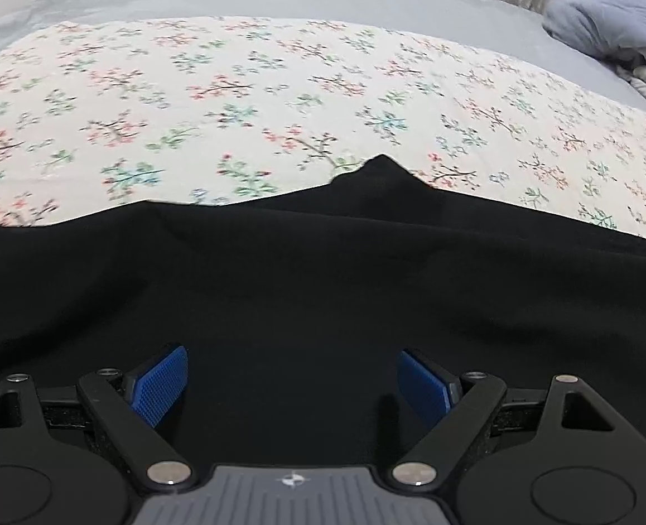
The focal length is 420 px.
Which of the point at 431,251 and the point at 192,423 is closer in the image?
the point at 192,423

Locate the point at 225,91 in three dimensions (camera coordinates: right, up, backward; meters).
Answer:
(-0.081, 0.146, -0.328)

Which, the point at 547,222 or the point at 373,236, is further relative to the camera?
the point at 547,222

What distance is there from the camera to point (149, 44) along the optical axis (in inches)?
15.16

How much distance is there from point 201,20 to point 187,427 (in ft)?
1.656

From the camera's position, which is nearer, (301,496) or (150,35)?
(301,496)

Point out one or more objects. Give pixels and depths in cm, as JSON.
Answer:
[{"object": "floral bedsheet", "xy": [250, 98], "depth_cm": 32.5}]

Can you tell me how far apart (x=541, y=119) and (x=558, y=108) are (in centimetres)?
7.9

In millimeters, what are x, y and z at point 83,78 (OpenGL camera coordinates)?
(-226, 177, -324)

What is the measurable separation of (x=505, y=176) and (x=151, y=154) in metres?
0.265

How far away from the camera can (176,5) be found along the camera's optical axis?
1.696ft

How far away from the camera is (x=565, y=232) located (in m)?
0.254

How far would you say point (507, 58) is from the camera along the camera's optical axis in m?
0.535

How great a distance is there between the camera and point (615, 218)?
296 millimetres

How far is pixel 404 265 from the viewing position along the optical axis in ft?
0.643

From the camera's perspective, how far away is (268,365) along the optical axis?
16.4 centimetres

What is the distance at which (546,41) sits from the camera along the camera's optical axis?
79.0 cm

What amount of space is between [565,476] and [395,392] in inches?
4.34
